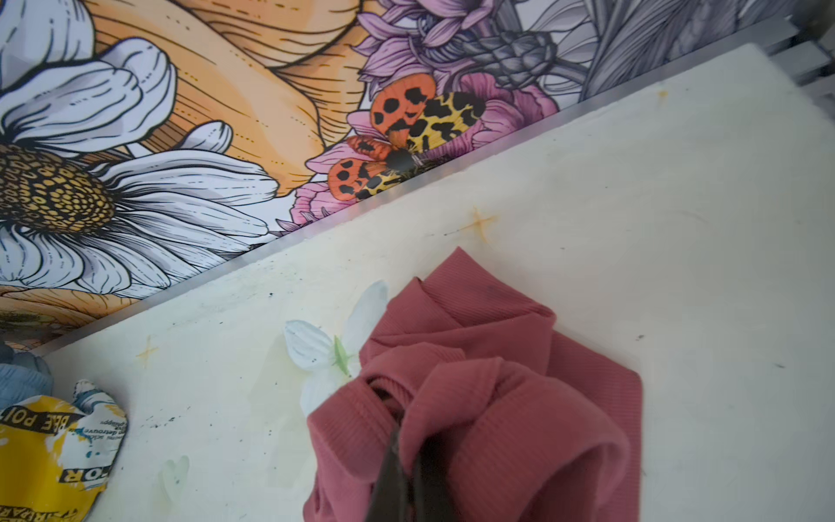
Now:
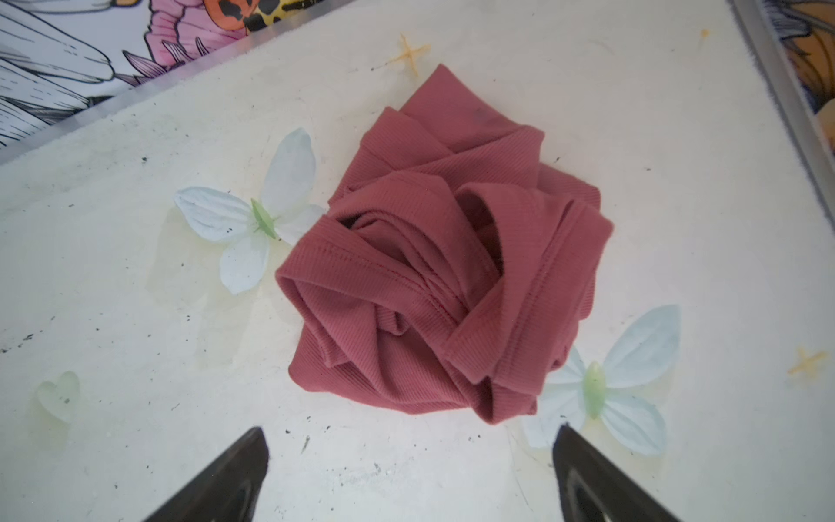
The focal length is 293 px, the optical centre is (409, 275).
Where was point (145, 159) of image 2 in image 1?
[271, 294]
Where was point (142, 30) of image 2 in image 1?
[289, 207]
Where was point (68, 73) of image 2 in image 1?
[242, 233]
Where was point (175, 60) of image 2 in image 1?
[307, 220]
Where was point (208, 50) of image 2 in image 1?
[329, 213]
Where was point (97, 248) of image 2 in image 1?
[227, 358]
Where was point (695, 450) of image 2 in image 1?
out of view
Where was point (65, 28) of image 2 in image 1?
[245, 211]
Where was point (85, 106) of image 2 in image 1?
[248, 249]
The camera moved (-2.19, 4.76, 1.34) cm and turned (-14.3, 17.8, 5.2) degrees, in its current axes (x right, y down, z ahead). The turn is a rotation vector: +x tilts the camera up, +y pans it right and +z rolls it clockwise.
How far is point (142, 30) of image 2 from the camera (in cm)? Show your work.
Match in image 1: (289, 207)
Lens distortion: small, but non-square pixels can throw off triangulation
Depth by eye ≈ 20.4 cm
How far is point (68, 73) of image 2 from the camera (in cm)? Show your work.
Match in image 1: (242, 233)
Lens distortion: small, but non-square pixels can throw off triangulation
Depth by eye ≈ 21.2 cm
